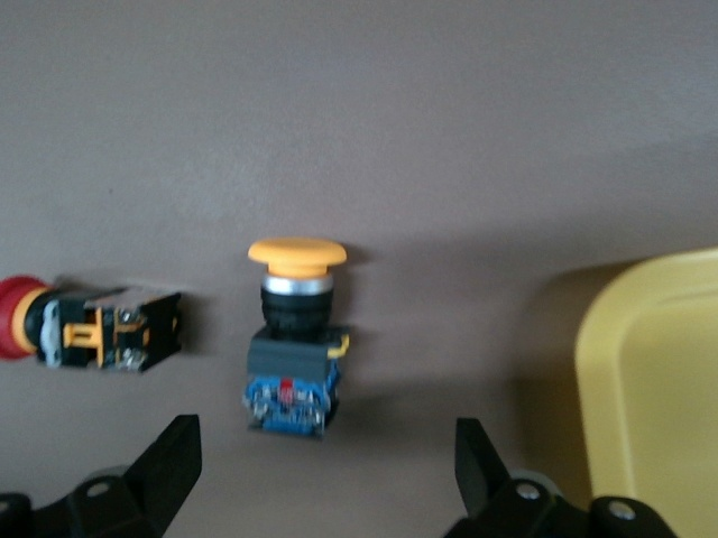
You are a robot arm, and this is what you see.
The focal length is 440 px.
**Question:** Please give the horizontal and the vertical move that line up the jaws with the yellow button @ (x=295, y=336).
**Answer:** Move 2 centimeters left and 3 centimeters up.

